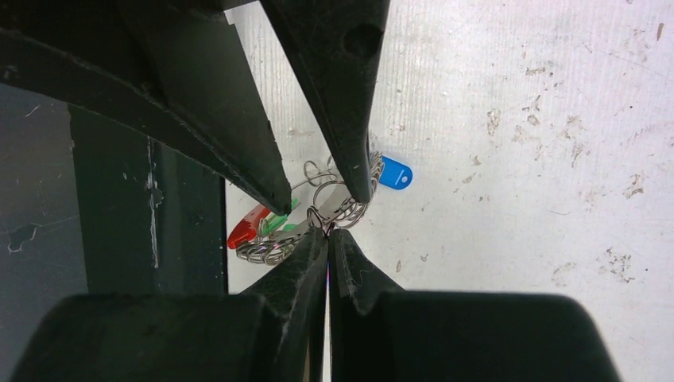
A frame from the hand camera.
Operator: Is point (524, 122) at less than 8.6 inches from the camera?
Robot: No.
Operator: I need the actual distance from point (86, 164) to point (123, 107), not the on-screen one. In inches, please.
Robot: 11.3 inches.
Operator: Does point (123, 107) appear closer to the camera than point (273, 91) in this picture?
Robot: Yes.
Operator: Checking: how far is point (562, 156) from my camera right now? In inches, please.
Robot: 11.3 inches.
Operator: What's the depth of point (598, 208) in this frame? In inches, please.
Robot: 11.5 inches.
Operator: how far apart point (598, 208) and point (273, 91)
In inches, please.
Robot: 11.6 inches.
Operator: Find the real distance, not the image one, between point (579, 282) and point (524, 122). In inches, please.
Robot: 6.0 inches.
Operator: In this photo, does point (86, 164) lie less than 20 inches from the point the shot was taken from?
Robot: Yes.
